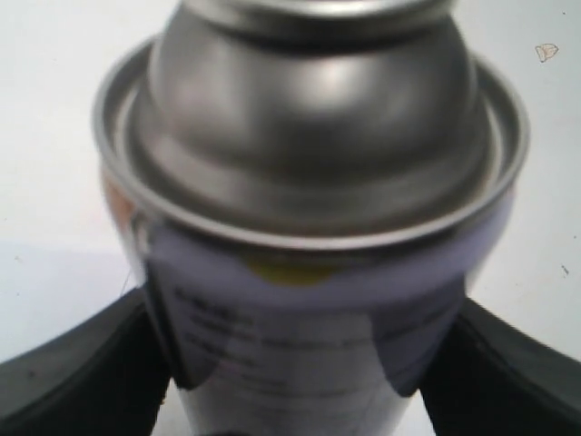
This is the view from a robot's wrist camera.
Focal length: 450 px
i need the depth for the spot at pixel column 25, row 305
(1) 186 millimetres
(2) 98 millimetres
(1)

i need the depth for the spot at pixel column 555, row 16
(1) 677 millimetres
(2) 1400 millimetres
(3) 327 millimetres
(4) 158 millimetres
(3)

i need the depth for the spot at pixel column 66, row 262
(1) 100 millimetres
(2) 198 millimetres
(2)

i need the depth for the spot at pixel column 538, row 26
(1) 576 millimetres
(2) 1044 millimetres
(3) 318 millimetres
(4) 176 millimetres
(3)

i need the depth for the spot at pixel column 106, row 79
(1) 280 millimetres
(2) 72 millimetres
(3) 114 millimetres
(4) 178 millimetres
(1)

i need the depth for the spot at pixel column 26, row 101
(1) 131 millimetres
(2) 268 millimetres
(2)

